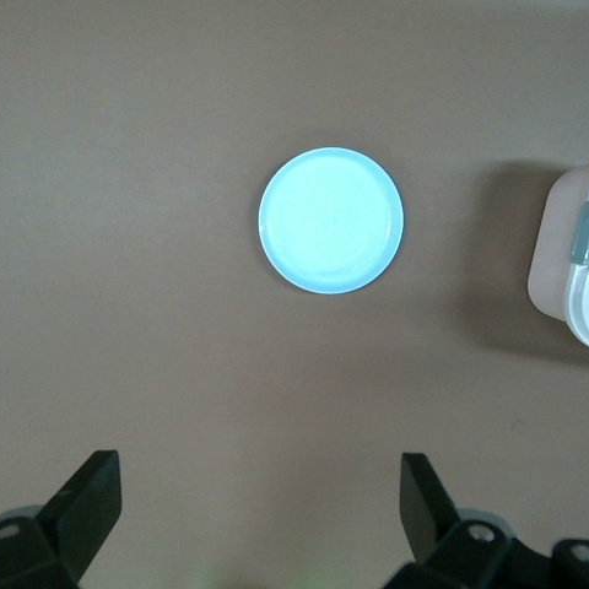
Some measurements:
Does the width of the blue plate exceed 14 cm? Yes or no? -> yes
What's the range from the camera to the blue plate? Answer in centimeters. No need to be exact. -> 62 cm
